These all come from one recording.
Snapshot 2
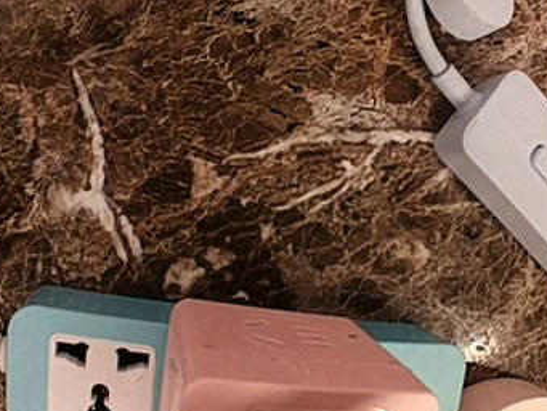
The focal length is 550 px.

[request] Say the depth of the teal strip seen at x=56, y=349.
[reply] ~16 centimeters.
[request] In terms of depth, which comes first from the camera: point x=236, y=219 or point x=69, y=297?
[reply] Point x=69, y=297.
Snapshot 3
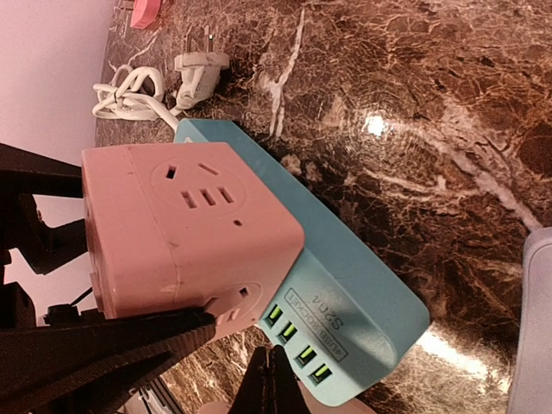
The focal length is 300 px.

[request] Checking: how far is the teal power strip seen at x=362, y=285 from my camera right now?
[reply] ~9 centimeters.
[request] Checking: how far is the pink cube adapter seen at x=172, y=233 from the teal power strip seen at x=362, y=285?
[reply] ~6 centimeters.
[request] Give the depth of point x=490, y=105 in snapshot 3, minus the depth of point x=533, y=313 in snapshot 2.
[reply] -15 centimeters.
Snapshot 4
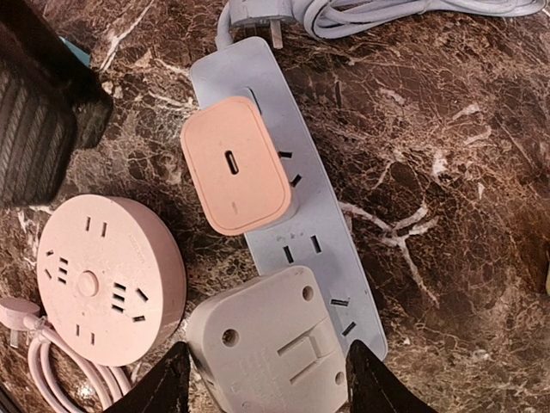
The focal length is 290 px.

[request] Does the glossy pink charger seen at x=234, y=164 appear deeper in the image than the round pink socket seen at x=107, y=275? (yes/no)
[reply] No.
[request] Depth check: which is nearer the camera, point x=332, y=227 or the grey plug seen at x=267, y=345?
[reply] The grey plug seen at x=267, y=345.
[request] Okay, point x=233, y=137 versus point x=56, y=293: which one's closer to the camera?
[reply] Point x=233, y=137.
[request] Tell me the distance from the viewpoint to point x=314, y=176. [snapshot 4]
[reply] ~13 centimeters.
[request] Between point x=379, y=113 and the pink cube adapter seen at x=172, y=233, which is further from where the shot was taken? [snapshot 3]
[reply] Point x=379, y=113.
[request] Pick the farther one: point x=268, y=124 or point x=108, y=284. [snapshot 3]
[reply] Point x=268, y=124.
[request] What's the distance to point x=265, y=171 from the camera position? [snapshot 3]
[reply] ~13 centimeters.
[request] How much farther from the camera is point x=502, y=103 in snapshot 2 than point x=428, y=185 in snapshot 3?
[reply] 9 centimeters.
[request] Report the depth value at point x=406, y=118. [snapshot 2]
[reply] ~21 centimeters.
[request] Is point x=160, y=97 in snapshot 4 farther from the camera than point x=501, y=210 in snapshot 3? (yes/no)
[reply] Yes.
